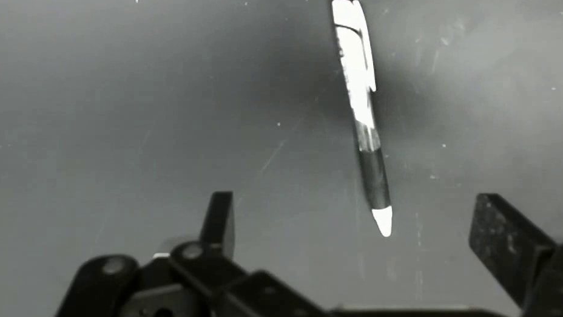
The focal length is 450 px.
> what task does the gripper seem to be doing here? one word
grasping
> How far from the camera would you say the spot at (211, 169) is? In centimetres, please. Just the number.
25.7
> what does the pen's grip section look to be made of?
dark rubber or plastic
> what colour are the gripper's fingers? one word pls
black
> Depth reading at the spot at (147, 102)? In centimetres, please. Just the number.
24.3
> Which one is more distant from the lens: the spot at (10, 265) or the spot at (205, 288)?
spot at (10, 265)
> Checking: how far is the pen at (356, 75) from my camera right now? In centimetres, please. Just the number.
22.5
